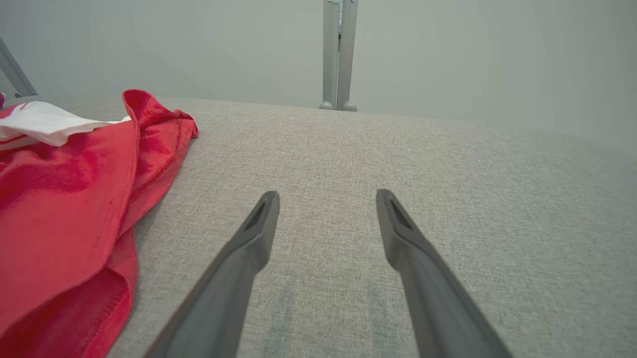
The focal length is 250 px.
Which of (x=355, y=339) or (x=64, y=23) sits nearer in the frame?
(x=355, y=339)

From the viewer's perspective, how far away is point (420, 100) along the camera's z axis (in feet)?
1.965

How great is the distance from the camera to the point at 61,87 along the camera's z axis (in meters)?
0.682

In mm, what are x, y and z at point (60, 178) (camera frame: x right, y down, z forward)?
(-206, 0, 188)

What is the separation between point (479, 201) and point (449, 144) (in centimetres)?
9.0

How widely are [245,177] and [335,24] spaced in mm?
459

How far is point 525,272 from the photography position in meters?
0.151

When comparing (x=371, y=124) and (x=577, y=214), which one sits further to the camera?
(x=371, y=124)

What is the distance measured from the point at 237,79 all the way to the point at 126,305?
23.01 inches

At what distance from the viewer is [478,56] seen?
0.519 m

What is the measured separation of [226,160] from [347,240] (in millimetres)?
138

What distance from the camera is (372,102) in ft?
2.034

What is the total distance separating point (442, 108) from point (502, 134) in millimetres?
342

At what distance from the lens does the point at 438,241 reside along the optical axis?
0.545 feet

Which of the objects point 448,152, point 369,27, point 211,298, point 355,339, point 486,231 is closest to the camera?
point 211,298

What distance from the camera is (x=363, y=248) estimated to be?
16.0 centimetres

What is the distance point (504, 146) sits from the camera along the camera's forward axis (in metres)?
0.269

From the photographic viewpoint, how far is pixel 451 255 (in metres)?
0.158

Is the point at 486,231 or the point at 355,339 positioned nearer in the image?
the point at 355,339

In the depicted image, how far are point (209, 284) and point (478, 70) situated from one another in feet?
2.193

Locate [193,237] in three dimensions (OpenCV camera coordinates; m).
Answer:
(-0.083, 0.040, 0.164)

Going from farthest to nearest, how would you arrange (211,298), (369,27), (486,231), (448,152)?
1. (369,27)
2. (448,152)
3. (486,231)
4. (211,298)

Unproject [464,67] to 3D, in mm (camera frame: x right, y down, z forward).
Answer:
(325, -247, 538)
